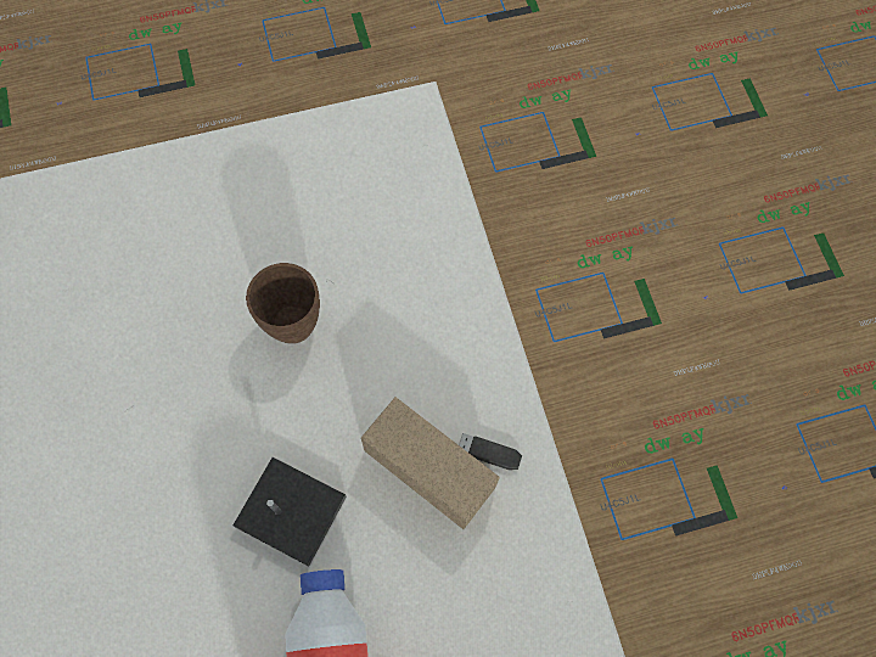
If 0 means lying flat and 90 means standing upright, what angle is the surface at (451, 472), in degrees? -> ~0 deg
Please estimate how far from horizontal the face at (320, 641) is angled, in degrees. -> ~3 deg
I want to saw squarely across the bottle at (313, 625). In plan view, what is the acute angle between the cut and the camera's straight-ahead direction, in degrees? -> ~84 deg
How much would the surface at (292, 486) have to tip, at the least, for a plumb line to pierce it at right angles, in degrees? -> ~0 deg
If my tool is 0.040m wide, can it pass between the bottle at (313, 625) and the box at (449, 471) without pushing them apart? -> yep
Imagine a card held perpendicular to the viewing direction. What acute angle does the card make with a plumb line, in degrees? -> ~69 deg
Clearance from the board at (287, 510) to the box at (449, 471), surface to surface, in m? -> ~0.035m
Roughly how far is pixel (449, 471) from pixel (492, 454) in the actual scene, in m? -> ~0.054m
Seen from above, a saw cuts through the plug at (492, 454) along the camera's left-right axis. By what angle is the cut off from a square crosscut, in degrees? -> ~74 deg
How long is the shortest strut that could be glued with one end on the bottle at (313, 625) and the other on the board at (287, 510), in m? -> ~0.009m
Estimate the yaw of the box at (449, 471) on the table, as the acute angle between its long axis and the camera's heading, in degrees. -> ~54 deg
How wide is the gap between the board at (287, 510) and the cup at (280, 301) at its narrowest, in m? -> ~0.088m
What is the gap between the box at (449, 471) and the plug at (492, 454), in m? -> ~0.004m
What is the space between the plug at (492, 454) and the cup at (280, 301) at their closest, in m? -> ~0.139m
